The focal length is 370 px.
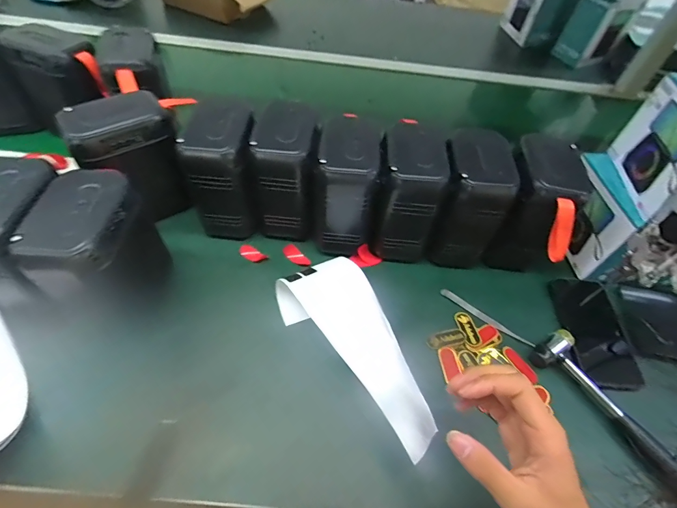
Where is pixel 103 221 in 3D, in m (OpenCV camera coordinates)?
(-0.219, -0.031, 0.342)

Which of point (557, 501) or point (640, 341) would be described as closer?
point (557, 501)

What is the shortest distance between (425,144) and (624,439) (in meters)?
0.390

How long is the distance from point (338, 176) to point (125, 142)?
0.835 ft

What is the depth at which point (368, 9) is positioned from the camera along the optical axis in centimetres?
129.0

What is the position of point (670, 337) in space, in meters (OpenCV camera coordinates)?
(0.434, 0.109, 0.479)

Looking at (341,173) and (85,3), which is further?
(85,3)

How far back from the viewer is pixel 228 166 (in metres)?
0.423

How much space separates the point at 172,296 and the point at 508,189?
1.386 ft

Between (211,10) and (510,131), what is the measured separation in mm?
890

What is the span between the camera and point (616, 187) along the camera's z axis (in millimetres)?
473

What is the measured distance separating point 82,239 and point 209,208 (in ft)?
0.589

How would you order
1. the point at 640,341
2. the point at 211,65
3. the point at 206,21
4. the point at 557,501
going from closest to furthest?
the point at 557,501
the point at 640,341
the point at 211,65
the point at 206,21

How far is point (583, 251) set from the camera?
51.4 centimetres

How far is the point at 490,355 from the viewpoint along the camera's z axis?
439mm

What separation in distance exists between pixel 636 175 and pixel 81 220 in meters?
0.615

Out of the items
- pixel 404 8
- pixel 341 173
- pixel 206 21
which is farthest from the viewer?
pixel 404 8

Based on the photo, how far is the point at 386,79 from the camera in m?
1.012

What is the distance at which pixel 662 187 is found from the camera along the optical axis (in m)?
0.419

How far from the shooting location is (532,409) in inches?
10.87

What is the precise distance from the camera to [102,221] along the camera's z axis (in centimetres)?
34.2

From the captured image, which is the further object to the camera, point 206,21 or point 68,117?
point 206,21

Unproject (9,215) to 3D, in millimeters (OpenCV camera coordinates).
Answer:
(-304, -35, 339)
